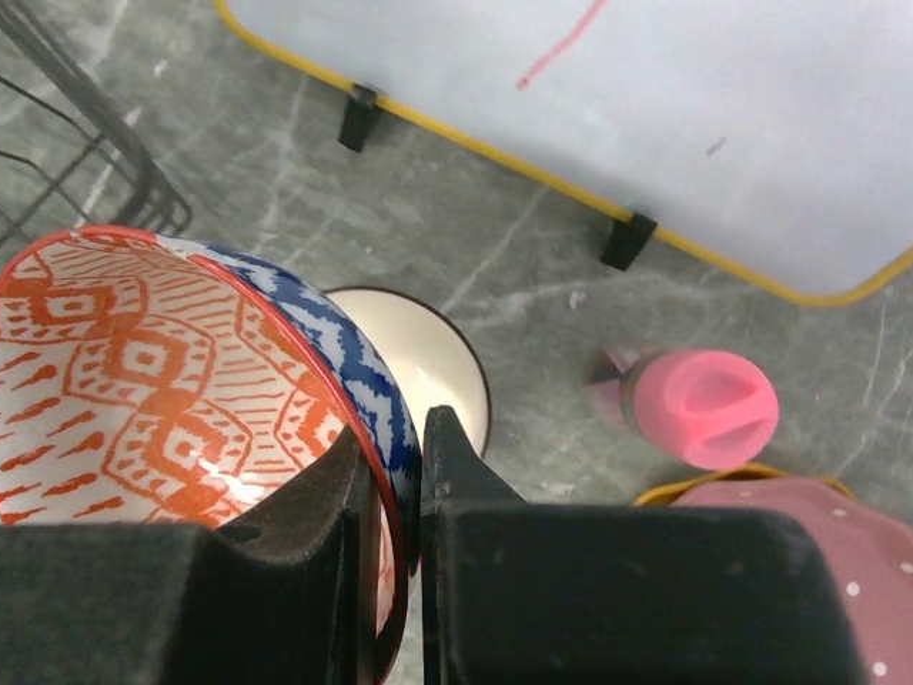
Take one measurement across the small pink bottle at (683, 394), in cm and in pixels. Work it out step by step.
True size ≈ 3.8 cm
Edges: (681, 458), (686, 350)
Apparent size = sqrt((686 - 681)^2 + (458 - 350)^2) = 108 px
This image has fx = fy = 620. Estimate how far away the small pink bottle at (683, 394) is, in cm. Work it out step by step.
Depth = focal length * true size / apparent size = 620 * 3.8 / 108 = 21.8 cm
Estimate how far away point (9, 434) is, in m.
0.153
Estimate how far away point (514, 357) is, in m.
0.338
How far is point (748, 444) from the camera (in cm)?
21.4
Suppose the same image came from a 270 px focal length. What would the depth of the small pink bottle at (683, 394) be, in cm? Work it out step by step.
Depth = focal length * true size / apparent size = 270 * 3.8 / 108 = 9.5 cm
